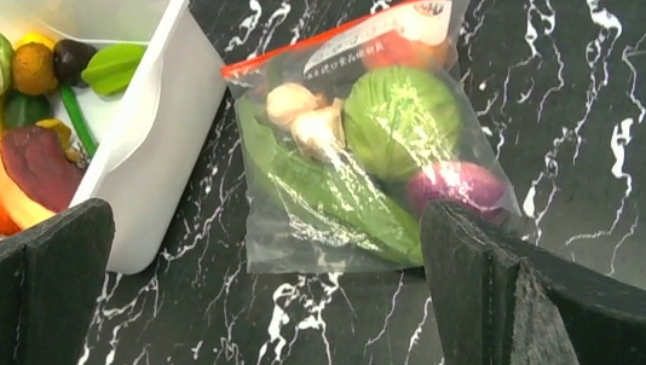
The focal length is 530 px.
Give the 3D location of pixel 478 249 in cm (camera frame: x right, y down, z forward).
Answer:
(3.0, 1.3, 10.4)

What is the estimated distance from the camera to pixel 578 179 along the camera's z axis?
1.417ft

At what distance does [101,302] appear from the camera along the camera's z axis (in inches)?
4.91

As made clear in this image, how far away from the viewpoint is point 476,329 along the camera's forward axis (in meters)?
0.107

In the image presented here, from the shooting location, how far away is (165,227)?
543 millimetres

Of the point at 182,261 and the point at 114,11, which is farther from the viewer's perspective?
the point at 114,11

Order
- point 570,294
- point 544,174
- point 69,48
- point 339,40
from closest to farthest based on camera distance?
point 570,294
point 544,174
point 339,40
point 69,48

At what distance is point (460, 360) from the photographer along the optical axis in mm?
119

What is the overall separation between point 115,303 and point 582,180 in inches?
18.05

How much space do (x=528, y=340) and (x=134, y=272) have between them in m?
0.500

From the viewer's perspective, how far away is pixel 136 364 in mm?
509

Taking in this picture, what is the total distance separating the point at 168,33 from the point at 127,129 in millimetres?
96

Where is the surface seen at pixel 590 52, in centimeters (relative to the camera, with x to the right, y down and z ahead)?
(23.6, -11.6, 46.9)

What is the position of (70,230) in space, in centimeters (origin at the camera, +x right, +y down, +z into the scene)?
(-6.1, 1.2, 12.4)

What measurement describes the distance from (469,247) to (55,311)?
0.083 metres

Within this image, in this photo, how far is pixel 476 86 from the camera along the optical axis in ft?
1.628

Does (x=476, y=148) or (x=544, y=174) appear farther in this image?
(x=544, y=174)

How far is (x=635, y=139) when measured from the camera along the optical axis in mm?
429

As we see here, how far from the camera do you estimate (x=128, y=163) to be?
18.16 inches

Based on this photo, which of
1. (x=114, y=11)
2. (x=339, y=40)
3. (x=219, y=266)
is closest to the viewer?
(x=339, y=40)

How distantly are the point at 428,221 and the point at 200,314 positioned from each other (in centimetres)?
41.0

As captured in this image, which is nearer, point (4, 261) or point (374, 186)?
point (4, 261)

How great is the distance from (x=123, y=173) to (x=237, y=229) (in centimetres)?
12.7
